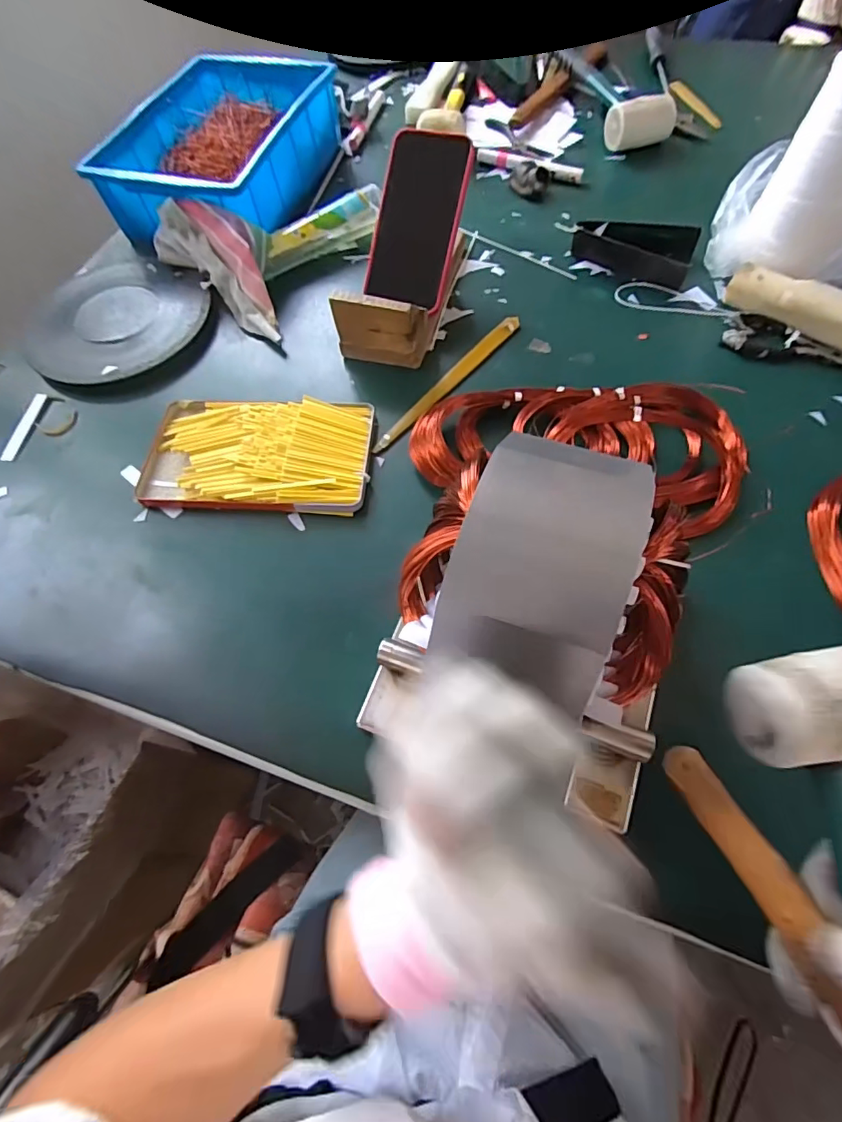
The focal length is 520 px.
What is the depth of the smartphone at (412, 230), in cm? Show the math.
Edge pixels: (437, 133), (401, 302)
Actual size across the view ~ 17.1 cm
Apparent size = sqrt((437 - 401)**2 + (302 - 133)**2) = 173 px
Depth = focal length * actual size / apparent size = 520 * 17.1 / 173 = 51.4 cm
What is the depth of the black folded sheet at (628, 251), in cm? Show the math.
Edge pixels: (571, 240), (692, 260)
Actual size across the view ~ 13.3 cm
Apparent size = sqrt((692 - 571)**2 + (260 - 240)**2) = 123 px
Depth = focal length * actual size / apparent size = 520 * 13.3 / 123 = 56.2 cm
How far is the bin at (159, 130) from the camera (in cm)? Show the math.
Edge pixels: (80, 162), (333, 162)
Actual size across the view ~ 31.5 cm
Apparent size = 333 - 80 = 253 px
Depth = focal length * actual size / apparent size = 520 * 31.5 / 253 = 64.7 cm
